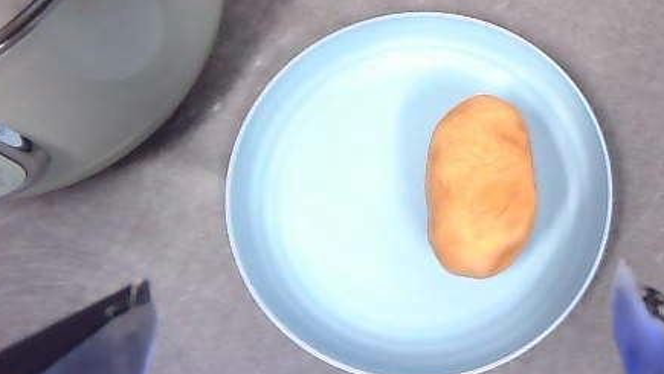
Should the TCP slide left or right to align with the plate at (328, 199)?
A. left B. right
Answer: A
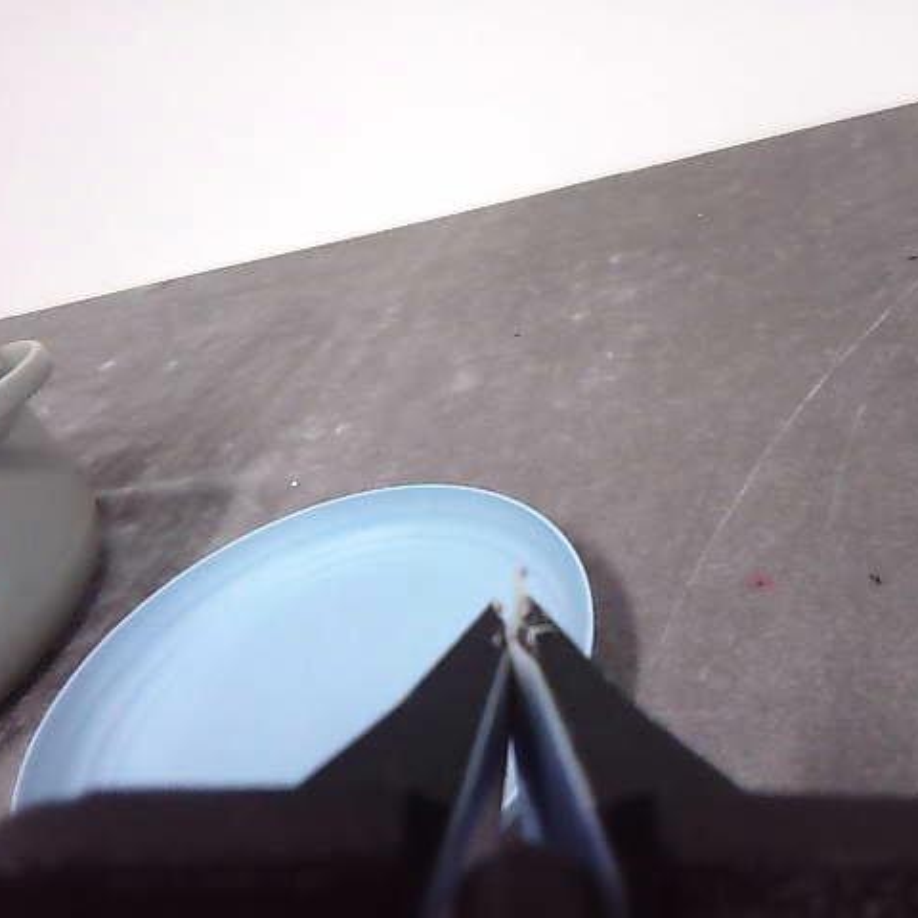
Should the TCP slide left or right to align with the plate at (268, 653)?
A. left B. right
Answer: A
